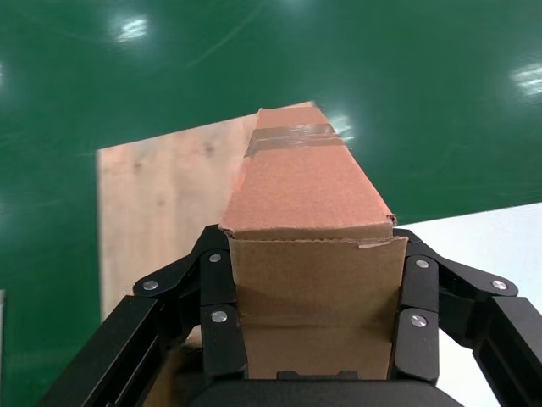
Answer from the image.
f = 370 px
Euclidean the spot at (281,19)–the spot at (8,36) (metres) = 0.554
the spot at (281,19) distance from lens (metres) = 0.645
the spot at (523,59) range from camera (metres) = 0.559
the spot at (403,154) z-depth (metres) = 0.570
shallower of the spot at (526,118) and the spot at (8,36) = spot at (526,118)
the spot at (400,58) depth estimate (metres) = 0.596
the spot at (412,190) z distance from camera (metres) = 0.558
